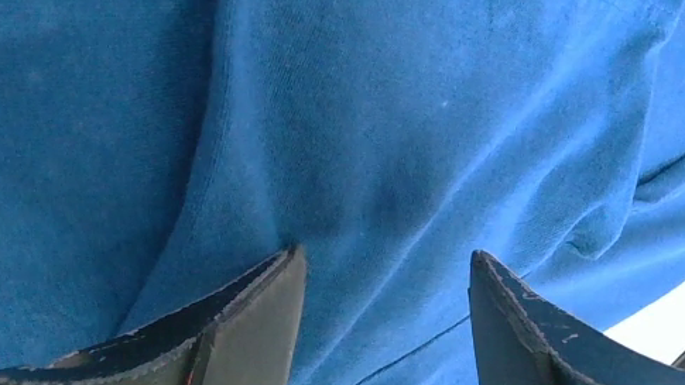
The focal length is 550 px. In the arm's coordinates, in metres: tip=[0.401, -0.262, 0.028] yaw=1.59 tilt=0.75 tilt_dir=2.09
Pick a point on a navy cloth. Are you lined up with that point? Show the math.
Navy cloth: at (391, 64)
Where the gripper would land, going straight down: (370, 252)
Offset right in the image ≈ 0.012 m
Offset up in the image ≈ 0.049 m
Image right, in the arm's axes = (cos(yaw), sin(yaw)) = (cos(1.59), sin(1.59)) = (-0.019, 1.000)
Image up, in the arm's axes = (-sin(yaw), cos(yaw)) = (-1.000, -0.019)
Move = offset right * image right + offset up * image up = 0.012 * (-0.019, 1.000) + 0.049 * (-1.000, -0.019) = (-0.049, 0.011) m
New position = tip + move = (0.401, -0.262) + (-0.049, 0.011) = (0.352, -0.251) m
Length of the move = sqrt((-0.049)^2 + 0.011^2) = 0.050 m
Lined up (within 0.02 m)? 0.050 >= 0.02, so no
